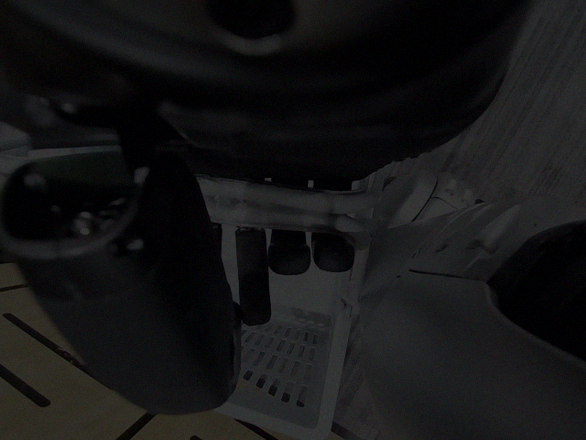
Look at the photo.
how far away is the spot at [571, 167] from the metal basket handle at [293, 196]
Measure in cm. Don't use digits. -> Seventy centimetres.
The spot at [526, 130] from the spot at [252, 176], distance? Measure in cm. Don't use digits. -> Sixty-eight centimetres.
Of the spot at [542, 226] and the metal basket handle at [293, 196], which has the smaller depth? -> The metal basket handle at [293, 196].
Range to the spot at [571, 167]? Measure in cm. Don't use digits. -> Fifty-three centimetres.
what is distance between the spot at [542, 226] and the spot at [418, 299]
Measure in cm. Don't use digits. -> Six centimetres.
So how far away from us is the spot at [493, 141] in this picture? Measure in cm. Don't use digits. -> Fifty-six centimetres.
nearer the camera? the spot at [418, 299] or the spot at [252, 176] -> The spot at [252, 176].
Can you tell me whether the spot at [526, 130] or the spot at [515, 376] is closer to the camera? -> The spot at [515, 376].
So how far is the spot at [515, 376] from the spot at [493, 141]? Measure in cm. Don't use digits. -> Sixty-two centimetres.
